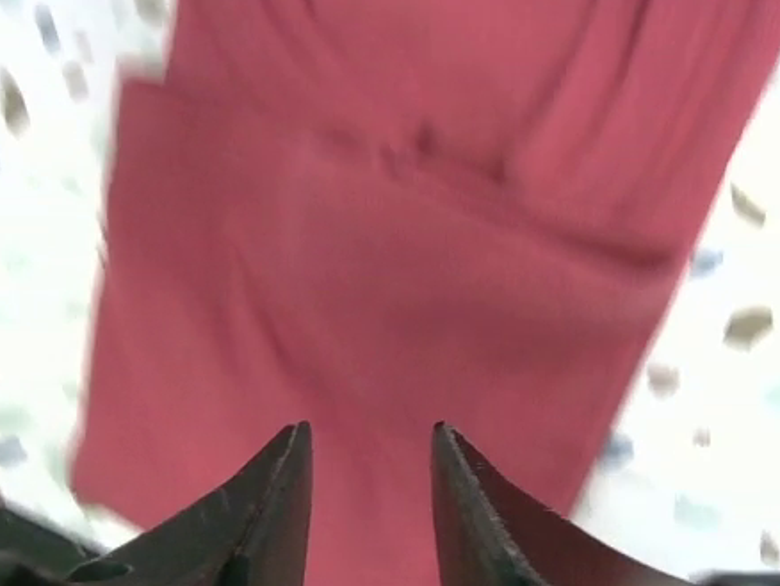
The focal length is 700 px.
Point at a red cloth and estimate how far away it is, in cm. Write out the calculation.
Position in the image: (422, 159)
Endpoints: (167, 70), (666, 306)
Apparent span = √((666 - 167)² + (306 - 70)²) = 552 px
Real span ≈ 18.8 cm
Depth = focal length · real span / apparent span = 700 · 18.8 / 552 = 23.8 cm
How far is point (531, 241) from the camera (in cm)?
22.3
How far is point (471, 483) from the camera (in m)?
0.107
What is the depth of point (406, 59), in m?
0.226
